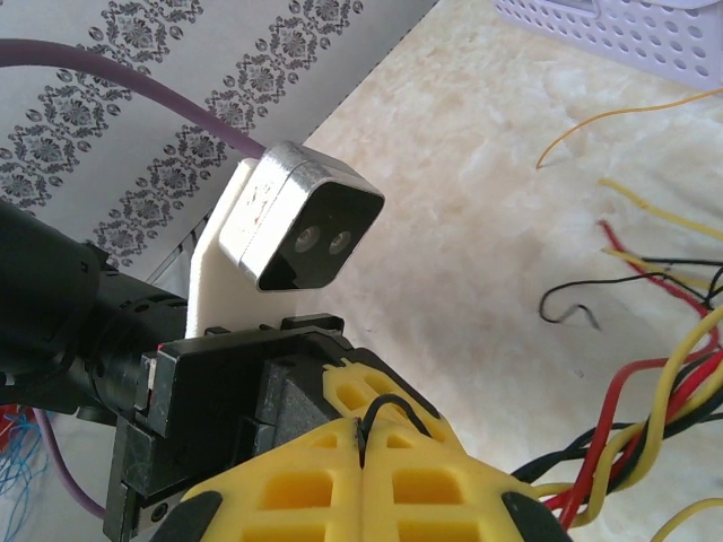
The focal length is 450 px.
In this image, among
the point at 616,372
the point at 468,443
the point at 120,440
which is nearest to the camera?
the point at 120,440

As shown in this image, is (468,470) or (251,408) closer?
(468,470)

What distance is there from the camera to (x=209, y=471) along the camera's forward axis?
14.4 centimetres

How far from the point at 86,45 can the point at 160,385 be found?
0.514 meters

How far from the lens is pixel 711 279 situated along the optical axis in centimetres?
23.1

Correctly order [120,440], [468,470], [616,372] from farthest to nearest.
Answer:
[616,372] > [120,440] > [468,470]

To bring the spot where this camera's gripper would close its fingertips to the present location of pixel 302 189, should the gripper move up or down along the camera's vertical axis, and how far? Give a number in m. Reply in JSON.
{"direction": "up", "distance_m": 0.059}

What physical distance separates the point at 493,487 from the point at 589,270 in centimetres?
24.4

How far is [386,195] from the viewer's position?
0.422 meters

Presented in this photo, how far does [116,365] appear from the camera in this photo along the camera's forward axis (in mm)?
169

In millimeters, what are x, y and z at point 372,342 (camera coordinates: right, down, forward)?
(8, 53, 353)

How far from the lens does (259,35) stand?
535mm

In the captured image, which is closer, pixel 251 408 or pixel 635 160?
pixel 251 408

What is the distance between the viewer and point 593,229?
0.283 metres

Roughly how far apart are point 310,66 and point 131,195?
0.965 ft

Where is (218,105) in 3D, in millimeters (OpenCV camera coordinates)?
(-183, -218, 566)

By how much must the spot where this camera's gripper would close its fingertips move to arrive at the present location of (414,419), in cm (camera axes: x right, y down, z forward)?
(1.6, 1.1, 5.1)

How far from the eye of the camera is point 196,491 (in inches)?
2.54

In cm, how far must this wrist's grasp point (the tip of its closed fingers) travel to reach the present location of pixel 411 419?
5.4

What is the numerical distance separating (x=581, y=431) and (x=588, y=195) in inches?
6.02

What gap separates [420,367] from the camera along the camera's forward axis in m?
0.315

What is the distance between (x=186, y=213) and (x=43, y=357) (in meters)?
0.510

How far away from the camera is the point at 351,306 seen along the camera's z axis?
38.4 centimetres

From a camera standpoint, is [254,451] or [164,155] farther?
[164,155]

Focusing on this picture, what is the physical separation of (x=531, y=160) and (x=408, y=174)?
0.385 ft

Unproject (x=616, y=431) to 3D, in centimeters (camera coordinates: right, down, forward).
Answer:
(13.1, 8.1, 22.7)

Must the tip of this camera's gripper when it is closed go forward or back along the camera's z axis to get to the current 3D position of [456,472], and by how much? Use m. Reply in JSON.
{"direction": "back", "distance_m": 0.024}
